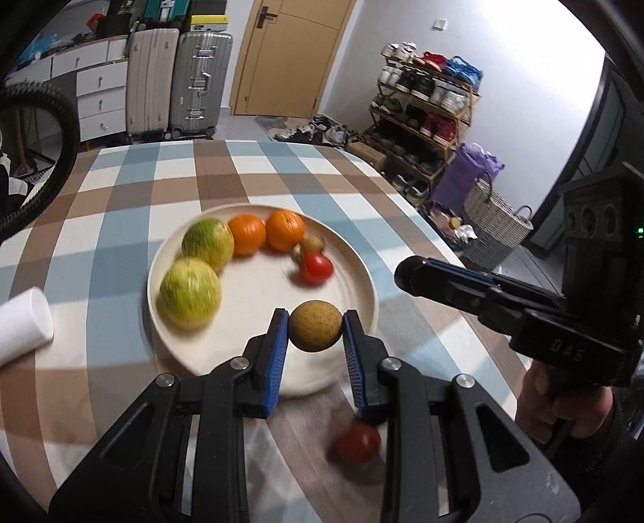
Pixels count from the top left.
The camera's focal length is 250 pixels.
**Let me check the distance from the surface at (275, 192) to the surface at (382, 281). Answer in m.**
around 0.210 m

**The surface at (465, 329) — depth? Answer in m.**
around 0.284 m

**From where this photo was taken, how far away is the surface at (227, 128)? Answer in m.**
around 1.714 m

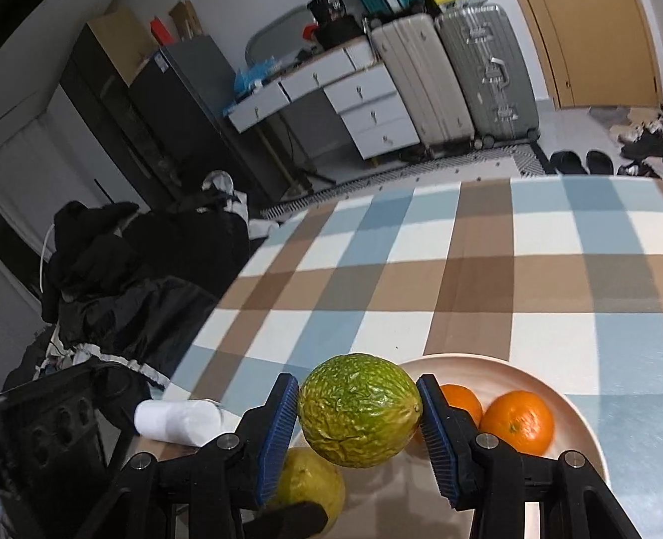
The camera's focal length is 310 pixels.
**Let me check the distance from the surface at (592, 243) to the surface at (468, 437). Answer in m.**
around 0.254 m

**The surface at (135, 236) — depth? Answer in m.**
around 0.690 m

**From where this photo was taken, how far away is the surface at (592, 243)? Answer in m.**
around 0.206 m

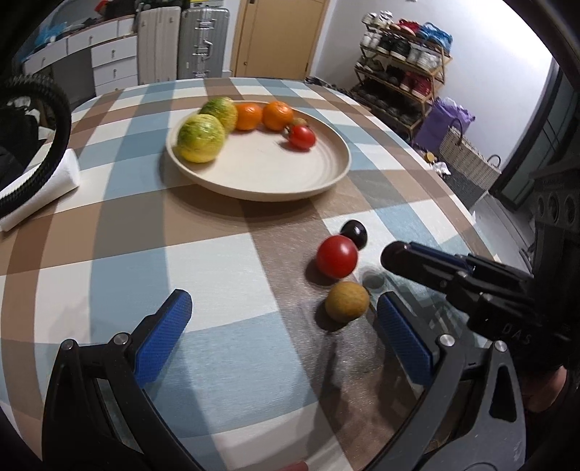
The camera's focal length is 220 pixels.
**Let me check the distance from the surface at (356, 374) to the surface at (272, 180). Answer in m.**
around 0.193 m

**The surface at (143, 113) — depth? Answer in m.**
around 0.294 m

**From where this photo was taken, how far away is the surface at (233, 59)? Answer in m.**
around 1.817 m

